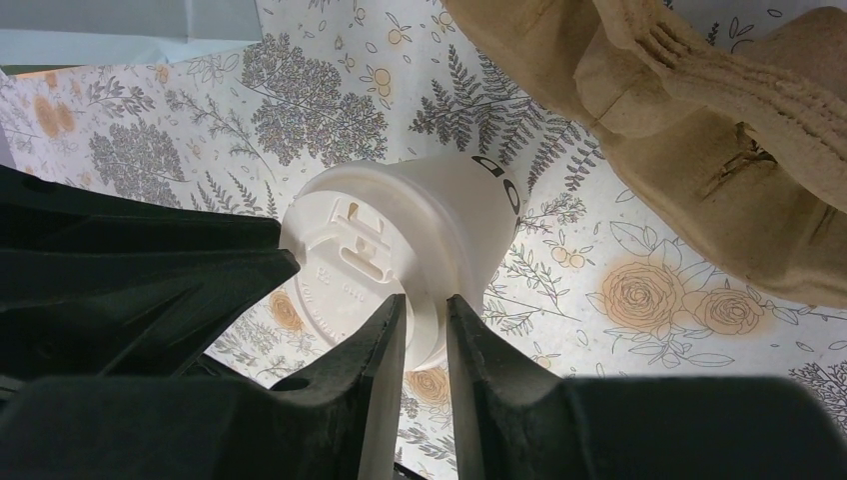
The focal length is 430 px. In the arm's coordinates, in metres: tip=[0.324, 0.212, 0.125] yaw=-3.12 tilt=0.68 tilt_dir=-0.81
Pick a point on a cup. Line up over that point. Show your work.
Cup: at (401, 227)
Going straight down, the gripper lands at: (426, 297)
Gap right in the image ~ -0.007 m
Gap up in the image ~ 0.025 m
Image right, in the arm's axes = (cos(yaw), sin(yaw)) = (cos(-3.12), sin(-3.12)) = (-1.000, -0.022)
Image up, in the arm's axes = (-sin(yaw), cos(yaw)) = (0.022, -1.000)
Move = gap right * image right + gap up * image up = -0.007 * (-1.000, -0.022) + 0.025 * (0.022, -1.000) = (0.008, -0.025) m
Goal = tip + move = (0.324, 0.212) + (0.008, -0.025) = (0.332, 0.187) m
Length of the move = sqrt(0.008**2 + (-0.025)**2) = 0.026 m
Lined up already (within 0.02 m)? 0.026 >= 0.02, so no
